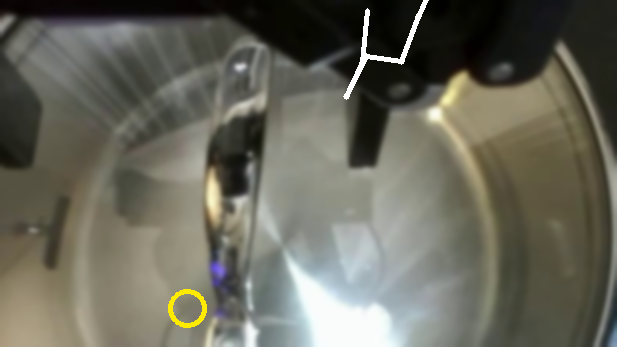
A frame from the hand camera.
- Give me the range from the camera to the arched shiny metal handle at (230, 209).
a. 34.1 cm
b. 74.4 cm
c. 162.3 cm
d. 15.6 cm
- d
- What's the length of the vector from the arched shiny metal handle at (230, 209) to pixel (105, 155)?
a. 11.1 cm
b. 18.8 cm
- b
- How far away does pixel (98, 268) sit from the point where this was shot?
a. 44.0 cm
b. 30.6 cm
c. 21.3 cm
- b
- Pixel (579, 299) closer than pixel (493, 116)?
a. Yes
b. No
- a
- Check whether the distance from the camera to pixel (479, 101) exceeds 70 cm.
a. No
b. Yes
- a
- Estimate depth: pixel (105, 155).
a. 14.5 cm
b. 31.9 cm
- b
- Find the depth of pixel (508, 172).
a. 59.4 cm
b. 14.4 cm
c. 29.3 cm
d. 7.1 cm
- c
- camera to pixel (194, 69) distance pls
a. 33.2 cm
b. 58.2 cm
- a
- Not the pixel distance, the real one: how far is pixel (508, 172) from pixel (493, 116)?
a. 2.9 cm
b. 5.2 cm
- a
